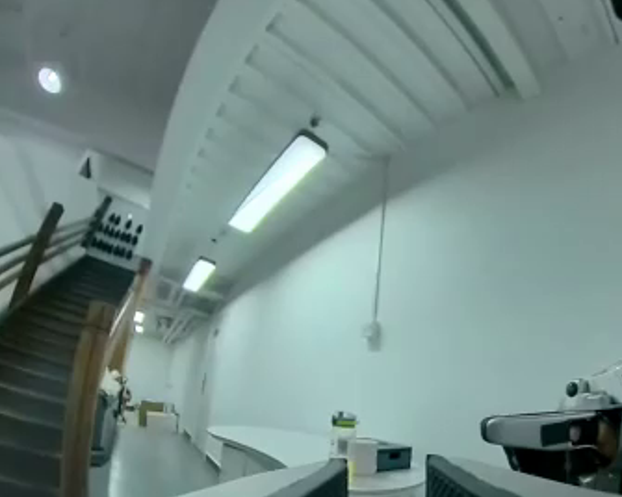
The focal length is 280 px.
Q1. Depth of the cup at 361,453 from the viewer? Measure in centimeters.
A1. 62.0

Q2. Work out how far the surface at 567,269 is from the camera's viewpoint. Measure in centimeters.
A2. 70.9

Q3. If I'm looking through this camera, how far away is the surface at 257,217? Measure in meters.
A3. 2.294

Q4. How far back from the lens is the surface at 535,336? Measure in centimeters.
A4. 70.4

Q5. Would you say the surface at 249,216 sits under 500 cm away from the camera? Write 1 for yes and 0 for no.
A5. 1

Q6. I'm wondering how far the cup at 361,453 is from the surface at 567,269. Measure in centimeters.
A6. 91.1

